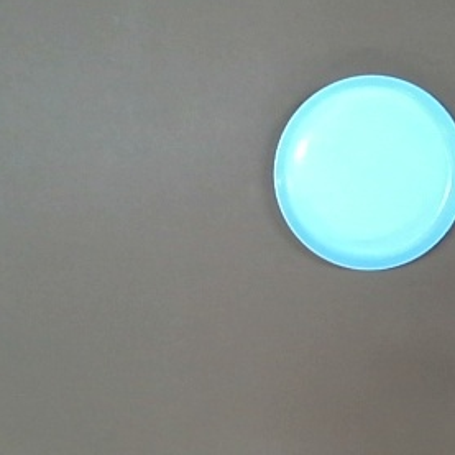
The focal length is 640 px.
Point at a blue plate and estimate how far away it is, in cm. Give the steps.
Location: (370, 165)
Opposite edges: (371, 76), (371, 270)
Size in the image = 270 - 76 = 194 px
Physical size: about 18.5 cm
Distance = focal length * physical size / size in the image = 640 * 18.5 / 194 = 61.0 cm
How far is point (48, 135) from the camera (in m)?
0.639
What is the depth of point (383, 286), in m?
0.647
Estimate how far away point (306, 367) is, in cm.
66.3
